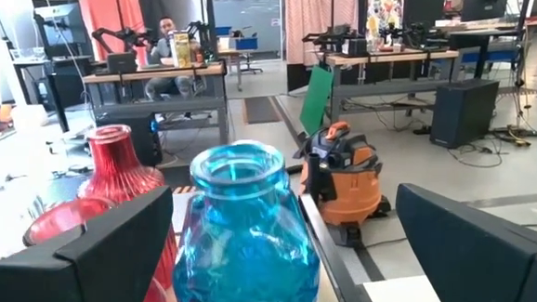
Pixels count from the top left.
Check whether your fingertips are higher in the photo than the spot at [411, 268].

Yes

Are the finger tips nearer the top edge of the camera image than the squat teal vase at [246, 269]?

Yes

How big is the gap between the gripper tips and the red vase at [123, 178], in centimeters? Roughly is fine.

14 centimeters

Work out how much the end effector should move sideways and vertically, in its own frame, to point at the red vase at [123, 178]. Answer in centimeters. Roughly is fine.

Left 10 centimeters / down 4 centimeters

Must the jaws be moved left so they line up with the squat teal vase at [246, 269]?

Yes

